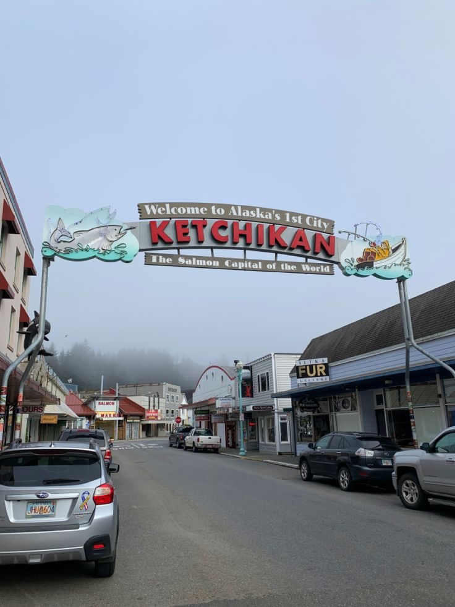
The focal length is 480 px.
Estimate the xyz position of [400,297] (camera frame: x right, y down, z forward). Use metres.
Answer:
(5.50, -0.20, 15.39)

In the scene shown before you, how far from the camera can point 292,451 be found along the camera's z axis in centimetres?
2827

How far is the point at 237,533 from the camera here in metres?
8.11

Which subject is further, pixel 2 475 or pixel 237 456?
pixel 237 456

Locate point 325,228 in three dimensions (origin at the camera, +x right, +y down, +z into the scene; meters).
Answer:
(3.01, -2.32, 14.91)

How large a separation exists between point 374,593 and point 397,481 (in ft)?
21.2

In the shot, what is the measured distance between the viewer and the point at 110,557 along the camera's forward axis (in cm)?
564

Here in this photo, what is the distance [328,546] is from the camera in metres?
7.11

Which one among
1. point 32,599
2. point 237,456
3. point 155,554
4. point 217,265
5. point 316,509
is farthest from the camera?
point 237,456

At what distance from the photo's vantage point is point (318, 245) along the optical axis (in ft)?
48.1

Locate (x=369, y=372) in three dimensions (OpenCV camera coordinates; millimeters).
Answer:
(5973, 2876, 20328)

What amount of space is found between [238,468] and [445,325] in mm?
10470

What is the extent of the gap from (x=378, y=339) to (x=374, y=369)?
1.49 m

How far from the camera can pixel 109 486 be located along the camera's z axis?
586 centimetres

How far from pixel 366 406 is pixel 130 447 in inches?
1175

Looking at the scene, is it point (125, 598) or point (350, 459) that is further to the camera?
point (350, 459)

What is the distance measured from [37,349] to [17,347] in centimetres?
1150

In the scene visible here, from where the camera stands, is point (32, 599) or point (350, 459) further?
point (350, 459)

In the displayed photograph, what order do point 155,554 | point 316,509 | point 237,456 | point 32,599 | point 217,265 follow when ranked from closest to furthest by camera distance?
point 32,599 < point 155,554 < point 316,509 < point 217,265 < point 237,456

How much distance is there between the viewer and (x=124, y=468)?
2269 cm

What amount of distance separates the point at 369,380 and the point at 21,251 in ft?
49.4

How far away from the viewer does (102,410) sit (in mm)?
68688

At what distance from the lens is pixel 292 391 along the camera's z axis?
23719mm
